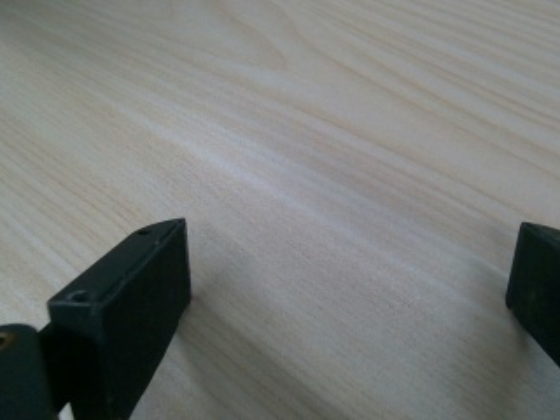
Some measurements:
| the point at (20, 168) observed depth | 12.8 cm |
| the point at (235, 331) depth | 9.8 cm |
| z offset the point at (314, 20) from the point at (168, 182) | 3.3 cm |
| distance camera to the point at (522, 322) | 8.8 cm |
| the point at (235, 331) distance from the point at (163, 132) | 7.2 cm |
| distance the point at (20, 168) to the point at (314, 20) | 11.9 cm |
